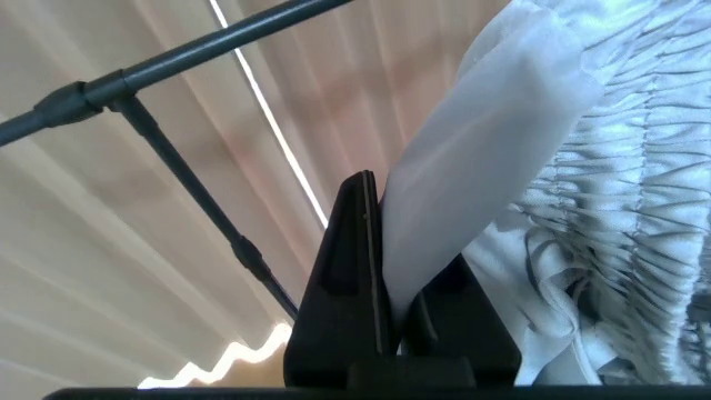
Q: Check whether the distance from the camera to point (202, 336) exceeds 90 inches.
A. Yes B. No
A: B
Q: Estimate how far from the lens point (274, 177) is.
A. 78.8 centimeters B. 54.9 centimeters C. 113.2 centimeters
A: A
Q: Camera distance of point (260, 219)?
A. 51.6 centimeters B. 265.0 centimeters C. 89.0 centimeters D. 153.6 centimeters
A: C
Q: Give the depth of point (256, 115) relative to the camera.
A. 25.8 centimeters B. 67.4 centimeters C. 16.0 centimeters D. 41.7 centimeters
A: B
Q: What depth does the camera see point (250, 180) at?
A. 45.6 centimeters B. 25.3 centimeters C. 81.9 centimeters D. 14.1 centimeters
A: C
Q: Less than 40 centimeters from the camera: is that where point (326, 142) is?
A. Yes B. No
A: B
